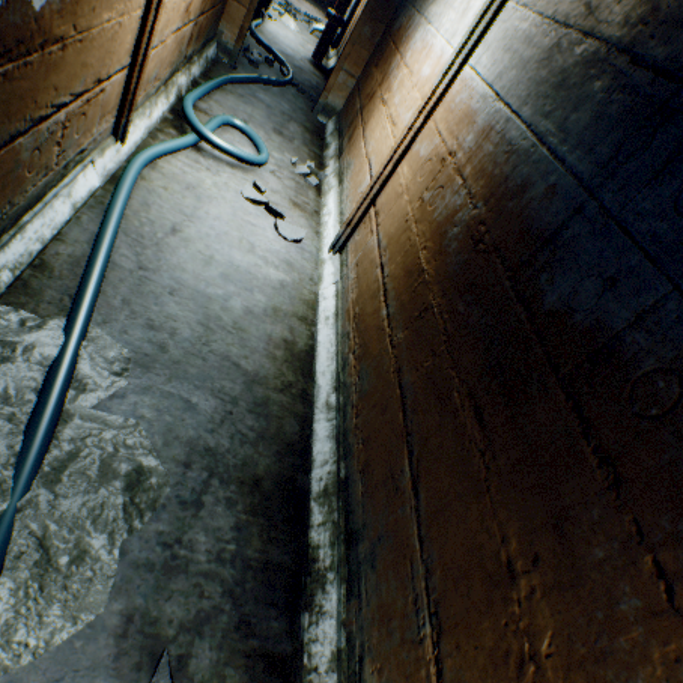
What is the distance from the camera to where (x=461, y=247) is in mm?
2051

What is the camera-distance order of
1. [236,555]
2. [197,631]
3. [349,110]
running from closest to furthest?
[197,631], [236,555], [349,110]

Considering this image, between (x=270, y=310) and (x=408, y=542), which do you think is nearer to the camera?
(x=408, y=542)

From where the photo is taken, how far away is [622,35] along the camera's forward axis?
5.50ft

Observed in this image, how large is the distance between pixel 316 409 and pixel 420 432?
2.90 ft

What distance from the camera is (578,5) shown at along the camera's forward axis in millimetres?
2018

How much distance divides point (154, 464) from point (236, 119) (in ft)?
12.4

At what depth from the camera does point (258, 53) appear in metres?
6.90

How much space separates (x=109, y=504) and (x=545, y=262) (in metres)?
1.65

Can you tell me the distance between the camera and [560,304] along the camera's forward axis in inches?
55.2

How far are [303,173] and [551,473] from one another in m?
4.17

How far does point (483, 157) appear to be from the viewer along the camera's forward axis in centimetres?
221

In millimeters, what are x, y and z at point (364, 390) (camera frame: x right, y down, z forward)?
(108, 240, 2310)

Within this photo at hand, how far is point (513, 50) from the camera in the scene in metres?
2.39

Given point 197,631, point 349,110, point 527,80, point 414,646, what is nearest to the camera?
point 414,646

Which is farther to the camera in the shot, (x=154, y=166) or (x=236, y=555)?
(x=154, y=166)

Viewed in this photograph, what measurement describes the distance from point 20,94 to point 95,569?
5.41 feet

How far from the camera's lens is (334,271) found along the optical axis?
3484 millimetres

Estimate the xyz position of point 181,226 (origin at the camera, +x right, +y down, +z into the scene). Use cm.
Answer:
(-104, -74, 311)

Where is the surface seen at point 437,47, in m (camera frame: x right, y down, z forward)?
(0.68, -2.10, 3.57)

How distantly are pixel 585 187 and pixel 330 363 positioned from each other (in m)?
1.60

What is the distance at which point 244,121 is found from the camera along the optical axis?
4.98m
